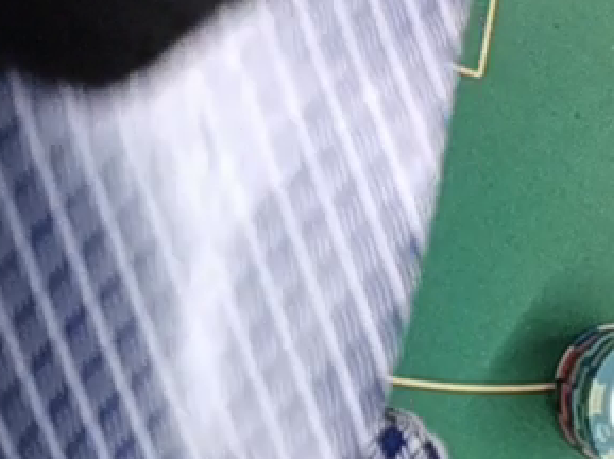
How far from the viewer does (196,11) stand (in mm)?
51

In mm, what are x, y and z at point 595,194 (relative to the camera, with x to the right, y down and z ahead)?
(91, -13, 218)

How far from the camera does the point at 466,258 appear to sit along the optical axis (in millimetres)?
213

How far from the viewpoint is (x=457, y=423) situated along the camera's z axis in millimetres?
205

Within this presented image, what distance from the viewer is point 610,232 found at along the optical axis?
21.6cm

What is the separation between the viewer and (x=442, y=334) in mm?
209

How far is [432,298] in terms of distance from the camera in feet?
0.693

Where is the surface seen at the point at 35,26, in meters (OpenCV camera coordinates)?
(-0.018, -0.014, 0.047)

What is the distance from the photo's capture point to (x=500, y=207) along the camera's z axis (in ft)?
0.709

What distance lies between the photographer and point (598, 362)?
0.587ft

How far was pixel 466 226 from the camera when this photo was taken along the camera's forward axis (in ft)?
0.706
